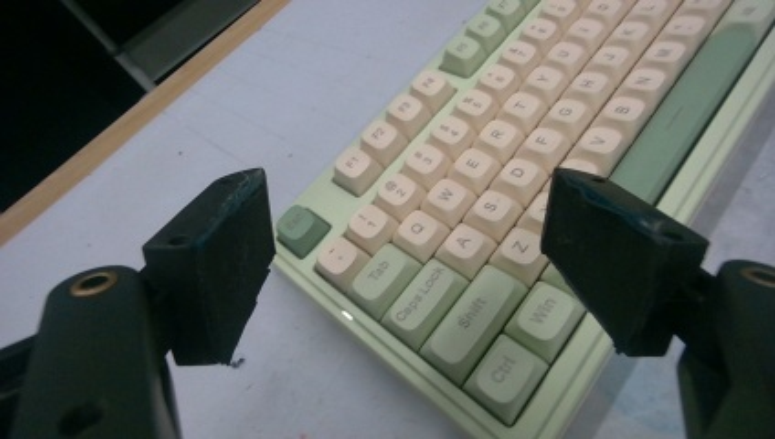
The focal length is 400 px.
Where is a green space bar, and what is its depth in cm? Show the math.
Position in the image: (671, 132)
Opposite edges: (667, 94), (706, 121)
Size in pixels = √((706 − 667)² + (121 − 94)²) = 47 px
Real size ≈ 1.8 cm
Distance = focal length × real size / size in pixels = 400 × 1.8 / 47 = 15.3 cm
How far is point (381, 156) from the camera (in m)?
0.184
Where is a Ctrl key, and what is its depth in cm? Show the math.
Position in the image: (501, 383)
Opposite edges: (486, 407), (524, 350)
Size in pixels = √((524 − 486)² + (407 − 350)²) = 69 px
Real size ≈ 2.1 cm
Distance = focal length × real size / size in pixels = 400 × 2.1 / 69 = 12.2 cm
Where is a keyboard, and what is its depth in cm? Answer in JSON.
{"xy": [611, 88], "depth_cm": 17.3}
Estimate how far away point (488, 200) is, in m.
0.158
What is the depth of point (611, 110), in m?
0.164
